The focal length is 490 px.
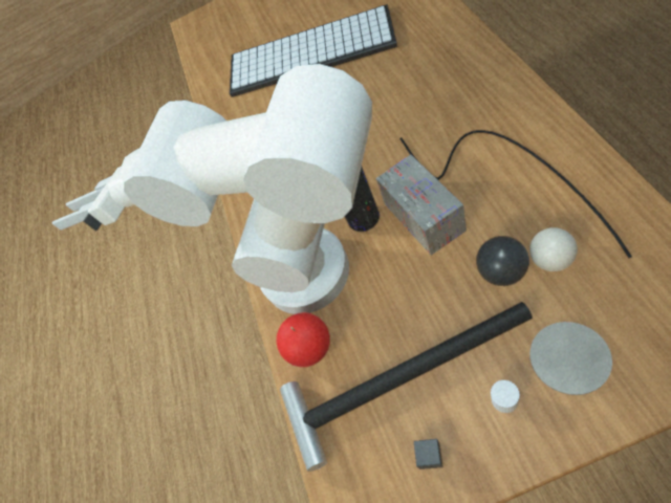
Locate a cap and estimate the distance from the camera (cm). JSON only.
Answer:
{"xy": [504, 396], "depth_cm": 57.0}

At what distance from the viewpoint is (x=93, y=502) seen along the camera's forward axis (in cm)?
150.1

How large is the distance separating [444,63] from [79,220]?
0.677m

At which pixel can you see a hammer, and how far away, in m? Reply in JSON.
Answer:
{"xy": [388, 381], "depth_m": 0.622}

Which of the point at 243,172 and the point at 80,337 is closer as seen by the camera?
the point at 243,172

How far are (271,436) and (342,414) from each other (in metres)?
0.906

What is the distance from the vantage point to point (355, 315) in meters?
0.708

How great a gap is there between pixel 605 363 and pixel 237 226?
587 mm

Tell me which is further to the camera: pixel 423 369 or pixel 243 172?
pixel 423 369

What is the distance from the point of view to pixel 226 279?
5.846 ft

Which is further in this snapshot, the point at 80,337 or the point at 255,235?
the point at 80,337

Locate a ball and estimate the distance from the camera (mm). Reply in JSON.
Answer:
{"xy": [502, 261], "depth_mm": 618}

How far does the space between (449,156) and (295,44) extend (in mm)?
465

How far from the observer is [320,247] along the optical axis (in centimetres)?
71.7

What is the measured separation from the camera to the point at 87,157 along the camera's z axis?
2.396 meters

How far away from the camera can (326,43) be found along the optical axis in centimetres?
101.7

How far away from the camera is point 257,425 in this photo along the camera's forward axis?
4.836ft

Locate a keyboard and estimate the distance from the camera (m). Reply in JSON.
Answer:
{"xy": [312, 49], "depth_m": 1.019}

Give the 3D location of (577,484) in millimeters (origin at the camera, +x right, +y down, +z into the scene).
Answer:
(574, 554, 1175)

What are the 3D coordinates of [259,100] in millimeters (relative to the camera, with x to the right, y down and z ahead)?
(-156, -311, 1014)

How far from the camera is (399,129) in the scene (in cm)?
86.3
